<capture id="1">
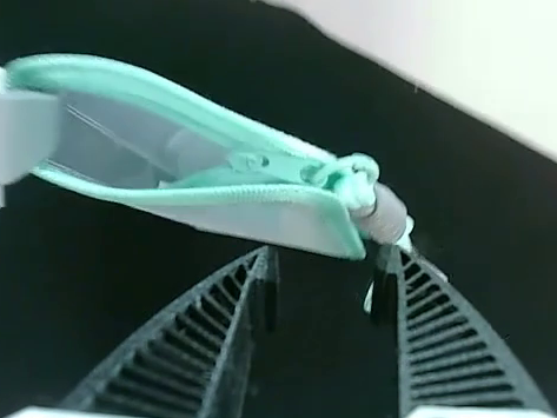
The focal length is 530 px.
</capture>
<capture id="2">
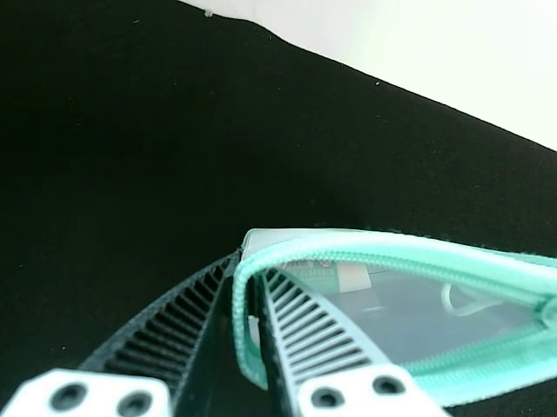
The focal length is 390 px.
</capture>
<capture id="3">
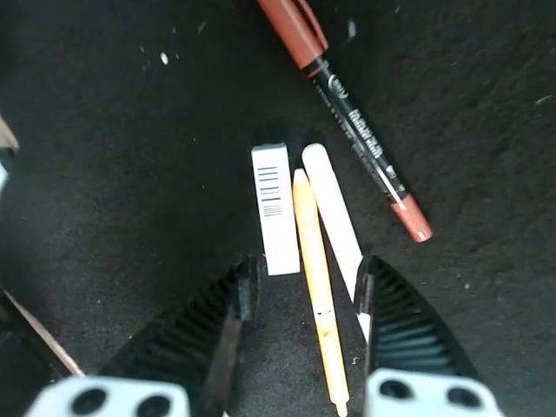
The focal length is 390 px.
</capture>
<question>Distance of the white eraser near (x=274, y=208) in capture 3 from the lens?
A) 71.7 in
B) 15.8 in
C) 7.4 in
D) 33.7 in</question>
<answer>C</answer>
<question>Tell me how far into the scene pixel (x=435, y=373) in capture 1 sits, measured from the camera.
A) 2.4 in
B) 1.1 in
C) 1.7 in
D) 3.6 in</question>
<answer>D</answer>
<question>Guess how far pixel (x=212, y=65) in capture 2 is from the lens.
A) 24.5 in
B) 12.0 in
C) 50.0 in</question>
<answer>B</answer>
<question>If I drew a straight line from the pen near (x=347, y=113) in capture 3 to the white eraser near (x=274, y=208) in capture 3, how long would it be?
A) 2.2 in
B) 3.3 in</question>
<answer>A</answer>
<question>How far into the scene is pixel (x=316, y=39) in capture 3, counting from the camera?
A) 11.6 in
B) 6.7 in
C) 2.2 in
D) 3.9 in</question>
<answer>B</answer>
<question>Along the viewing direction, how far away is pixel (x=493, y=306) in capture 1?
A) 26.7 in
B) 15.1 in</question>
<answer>B</answer>
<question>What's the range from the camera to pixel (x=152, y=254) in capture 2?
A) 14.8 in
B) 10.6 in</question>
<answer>B</answer>
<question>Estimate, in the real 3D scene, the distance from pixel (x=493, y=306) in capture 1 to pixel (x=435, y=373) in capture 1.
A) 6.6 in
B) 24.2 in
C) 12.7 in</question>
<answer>C</answer>
